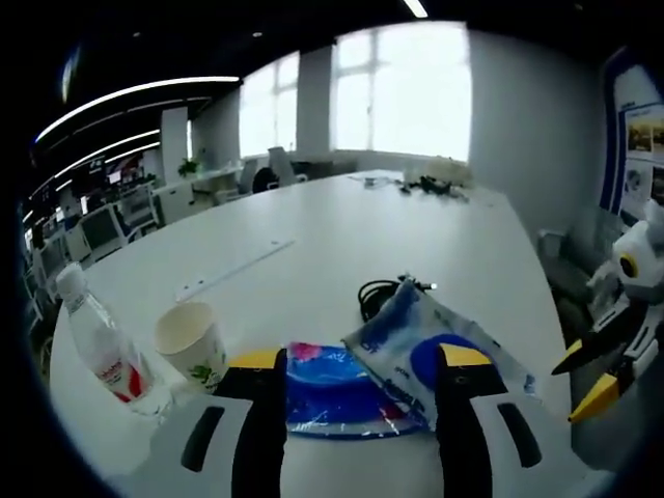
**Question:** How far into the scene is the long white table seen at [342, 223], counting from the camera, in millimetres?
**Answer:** 599mm

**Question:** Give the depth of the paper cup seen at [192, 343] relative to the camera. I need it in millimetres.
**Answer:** 131mm

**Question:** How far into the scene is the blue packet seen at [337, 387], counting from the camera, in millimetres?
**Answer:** 174mm

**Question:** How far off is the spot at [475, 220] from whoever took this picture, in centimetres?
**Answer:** 67.8cm

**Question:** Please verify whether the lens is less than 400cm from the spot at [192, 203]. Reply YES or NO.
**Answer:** YES

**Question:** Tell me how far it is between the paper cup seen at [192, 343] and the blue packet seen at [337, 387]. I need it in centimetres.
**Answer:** 13.2cm

